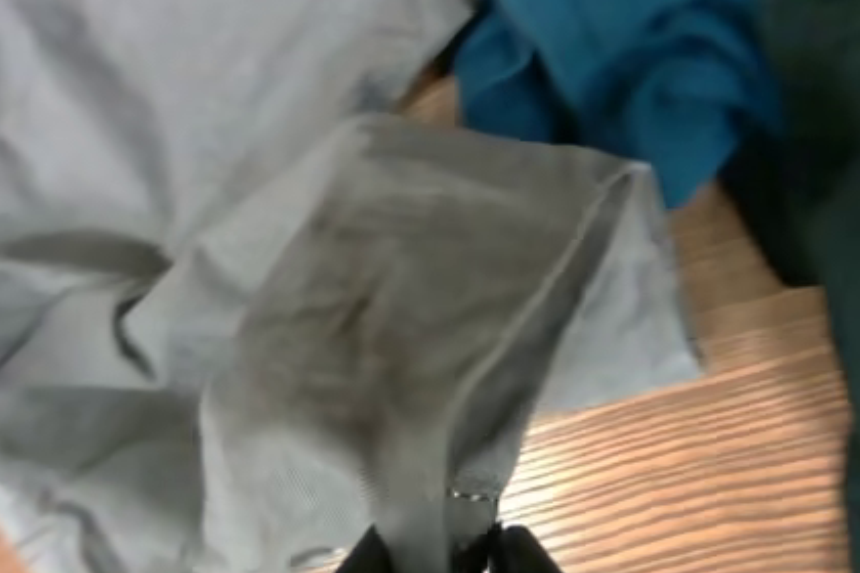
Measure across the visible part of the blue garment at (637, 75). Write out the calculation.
True span ≈ 10.7 cm
Edge pixels: (457, 75), (768, 75)
Span in the image = 768 - 457 = 311 px
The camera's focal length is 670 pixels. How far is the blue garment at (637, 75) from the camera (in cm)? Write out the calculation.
Distance = focal length × true span / span in the image = 670 × 10.7 / 311 = 23.1 cm
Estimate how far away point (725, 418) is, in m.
0.282
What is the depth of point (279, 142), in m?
0.293
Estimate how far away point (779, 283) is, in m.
0.259
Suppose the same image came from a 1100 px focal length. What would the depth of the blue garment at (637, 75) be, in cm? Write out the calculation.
Distance = focal length × true span / span in the image = 1100 × 10.7 / 311 = 37.8 cm
